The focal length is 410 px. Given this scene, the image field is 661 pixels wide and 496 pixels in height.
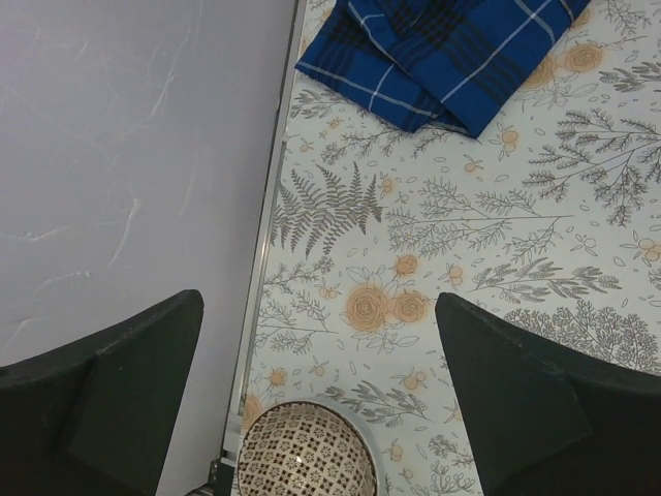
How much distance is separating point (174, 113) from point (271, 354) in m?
0.254

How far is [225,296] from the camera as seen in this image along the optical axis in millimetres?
459

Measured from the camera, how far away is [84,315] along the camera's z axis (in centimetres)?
30.7

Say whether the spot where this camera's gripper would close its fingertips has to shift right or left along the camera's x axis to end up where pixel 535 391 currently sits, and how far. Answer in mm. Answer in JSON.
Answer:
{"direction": "right", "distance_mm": 45}

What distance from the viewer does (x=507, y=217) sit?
35.1 centimetres

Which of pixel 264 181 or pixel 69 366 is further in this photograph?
pixel 264 181

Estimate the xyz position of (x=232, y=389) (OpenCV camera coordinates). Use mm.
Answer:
(-103, 158, 465)

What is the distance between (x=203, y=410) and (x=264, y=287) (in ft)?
0.497

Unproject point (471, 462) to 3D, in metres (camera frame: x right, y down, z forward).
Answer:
(0.123, 0.174, 0.331)

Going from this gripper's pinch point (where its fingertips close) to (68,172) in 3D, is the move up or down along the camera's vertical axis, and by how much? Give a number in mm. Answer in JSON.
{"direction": "up", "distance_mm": 75}

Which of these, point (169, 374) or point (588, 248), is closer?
point (169, 374)

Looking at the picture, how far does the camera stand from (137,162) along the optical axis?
13.32 inches

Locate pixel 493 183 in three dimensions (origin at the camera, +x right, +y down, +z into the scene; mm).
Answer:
(153, -61, 361)

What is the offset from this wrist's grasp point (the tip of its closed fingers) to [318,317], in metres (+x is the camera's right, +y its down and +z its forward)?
(-0.002, 0.048, 0.258)

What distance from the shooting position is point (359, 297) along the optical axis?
0.394 meters

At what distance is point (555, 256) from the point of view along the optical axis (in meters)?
0.331

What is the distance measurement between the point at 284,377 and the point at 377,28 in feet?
1.205

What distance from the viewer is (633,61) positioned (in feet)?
1.087

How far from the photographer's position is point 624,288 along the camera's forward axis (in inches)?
12.15

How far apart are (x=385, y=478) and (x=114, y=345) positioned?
0.337 metres

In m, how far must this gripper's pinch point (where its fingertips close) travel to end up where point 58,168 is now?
0.237

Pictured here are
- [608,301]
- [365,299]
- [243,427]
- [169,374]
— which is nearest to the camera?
[169,374]

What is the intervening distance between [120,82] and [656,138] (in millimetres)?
426

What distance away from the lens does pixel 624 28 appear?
338 millimetres

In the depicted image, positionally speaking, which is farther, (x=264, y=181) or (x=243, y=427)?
(x=264, y=181)

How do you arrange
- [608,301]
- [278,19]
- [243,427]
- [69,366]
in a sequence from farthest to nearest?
[278,19] → [243,427] → [608,301] → [69,366]

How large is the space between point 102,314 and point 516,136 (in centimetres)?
38.3
